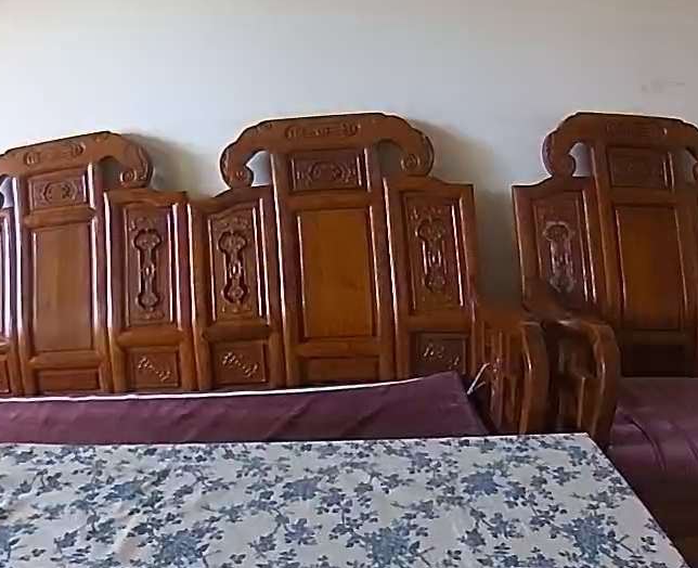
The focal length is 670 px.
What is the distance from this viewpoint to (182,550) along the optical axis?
2.198 ft

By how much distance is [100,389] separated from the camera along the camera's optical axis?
5.303 ft

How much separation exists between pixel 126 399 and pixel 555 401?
3.251 feet

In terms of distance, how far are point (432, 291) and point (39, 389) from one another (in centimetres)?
105.1

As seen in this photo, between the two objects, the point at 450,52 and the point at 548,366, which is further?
the point at 450,52

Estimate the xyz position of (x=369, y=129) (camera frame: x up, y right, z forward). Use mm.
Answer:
(382, 60, 1634)

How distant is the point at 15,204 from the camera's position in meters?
1.659

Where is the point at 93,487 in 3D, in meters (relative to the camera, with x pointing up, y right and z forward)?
(-0.273, -0.342, 0.825)

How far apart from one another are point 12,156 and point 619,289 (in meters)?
1.632

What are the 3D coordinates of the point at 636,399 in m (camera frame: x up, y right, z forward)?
(-0.220, 0.637, 1.351)

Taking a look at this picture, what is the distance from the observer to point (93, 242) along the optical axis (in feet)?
5.403

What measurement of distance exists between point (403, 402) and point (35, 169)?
1.135 m

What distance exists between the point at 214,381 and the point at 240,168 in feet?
1.762

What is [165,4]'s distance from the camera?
163.6 centimetres

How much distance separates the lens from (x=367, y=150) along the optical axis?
1638 mm

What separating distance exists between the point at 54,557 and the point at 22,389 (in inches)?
44.34

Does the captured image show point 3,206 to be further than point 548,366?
Yes

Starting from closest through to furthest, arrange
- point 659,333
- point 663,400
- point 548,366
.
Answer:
point 548,366
point 663,400
point 659,333

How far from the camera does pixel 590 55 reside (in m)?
1.635

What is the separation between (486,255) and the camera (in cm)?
170.6

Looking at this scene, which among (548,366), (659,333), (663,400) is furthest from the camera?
(659,333)

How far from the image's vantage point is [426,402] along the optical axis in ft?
4.676
